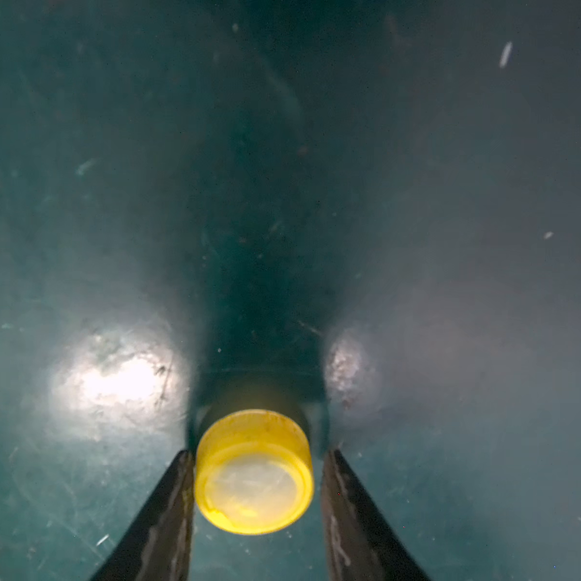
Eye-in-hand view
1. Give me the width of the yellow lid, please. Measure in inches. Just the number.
1.2
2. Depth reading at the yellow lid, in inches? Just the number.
3.3
